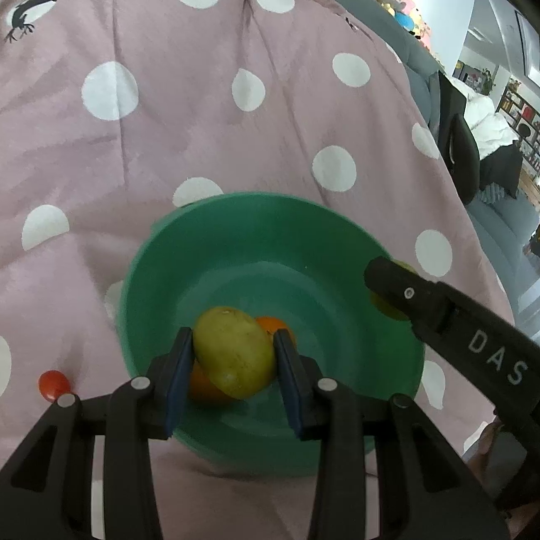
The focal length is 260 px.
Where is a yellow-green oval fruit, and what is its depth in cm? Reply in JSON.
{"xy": [234, 357], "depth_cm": 10.1}
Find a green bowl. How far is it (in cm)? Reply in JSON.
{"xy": [236, 200], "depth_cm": 20.3}
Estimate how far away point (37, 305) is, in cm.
19.4
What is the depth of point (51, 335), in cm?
18.3
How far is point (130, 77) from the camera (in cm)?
20.0
